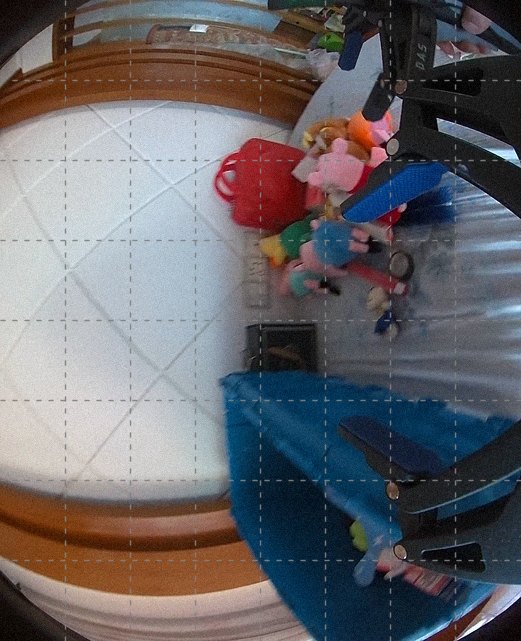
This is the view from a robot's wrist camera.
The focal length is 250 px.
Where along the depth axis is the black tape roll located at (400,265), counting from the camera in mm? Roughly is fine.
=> Roughly 433 mm
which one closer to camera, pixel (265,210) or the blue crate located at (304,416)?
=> The blue crate located at (304,416)
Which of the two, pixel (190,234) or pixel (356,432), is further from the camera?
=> Pixel (190,234)
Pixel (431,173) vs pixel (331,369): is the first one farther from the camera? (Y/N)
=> N
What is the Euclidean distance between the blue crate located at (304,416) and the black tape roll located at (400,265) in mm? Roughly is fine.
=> Roughly 351 mm
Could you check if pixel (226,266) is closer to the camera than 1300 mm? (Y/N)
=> Y
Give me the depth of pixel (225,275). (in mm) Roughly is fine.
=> Roughly 742 mm
